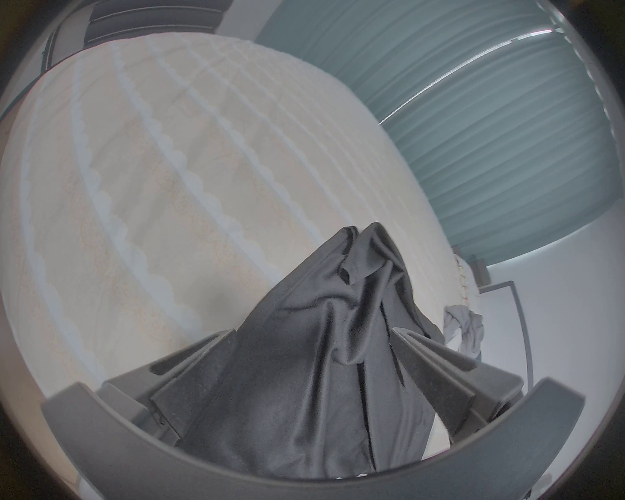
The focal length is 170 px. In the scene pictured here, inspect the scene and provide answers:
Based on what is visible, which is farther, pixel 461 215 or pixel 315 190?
pixel 461 215

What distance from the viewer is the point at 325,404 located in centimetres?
12.7

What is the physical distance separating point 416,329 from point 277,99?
514mm

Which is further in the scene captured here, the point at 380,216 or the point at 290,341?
the point at 380,216

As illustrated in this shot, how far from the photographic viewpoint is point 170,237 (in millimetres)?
104

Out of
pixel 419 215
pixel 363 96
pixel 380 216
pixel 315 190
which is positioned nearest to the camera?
pixel 315 190

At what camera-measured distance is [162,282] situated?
9.2cm

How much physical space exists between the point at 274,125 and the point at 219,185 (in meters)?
0.15

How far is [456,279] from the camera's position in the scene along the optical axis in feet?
2.78

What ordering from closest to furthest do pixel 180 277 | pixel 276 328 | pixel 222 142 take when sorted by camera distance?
pixel 180 277 < pixel 276 328 < pixel 222 142

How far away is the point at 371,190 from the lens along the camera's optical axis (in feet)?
1.13

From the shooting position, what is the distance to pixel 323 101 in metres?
0.39

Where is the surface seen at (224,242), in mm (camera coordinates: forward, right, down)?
(130, -71, -6)

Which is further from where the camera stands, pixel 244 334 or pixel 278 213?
pixel 278 213

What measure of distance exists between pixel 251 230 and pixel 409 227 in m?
0.45

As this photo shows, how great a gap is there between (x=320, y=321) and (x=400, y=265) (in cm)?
16.3

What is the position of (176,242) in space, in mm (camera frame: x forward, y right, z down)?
(106, -101, -6)

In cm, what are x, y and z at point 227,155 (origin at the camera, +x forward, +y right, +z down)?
(15.2, -8.8, -10.0)

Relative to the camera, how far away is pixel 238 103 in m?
0.18

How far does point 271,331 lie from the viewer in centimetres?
12.4

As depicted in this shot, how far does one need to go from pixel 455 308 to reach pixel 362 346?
1.812 feet

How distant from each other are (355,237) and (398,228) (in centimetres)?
21.5

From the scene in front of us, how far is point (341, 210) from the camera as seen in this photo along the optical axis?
245mm
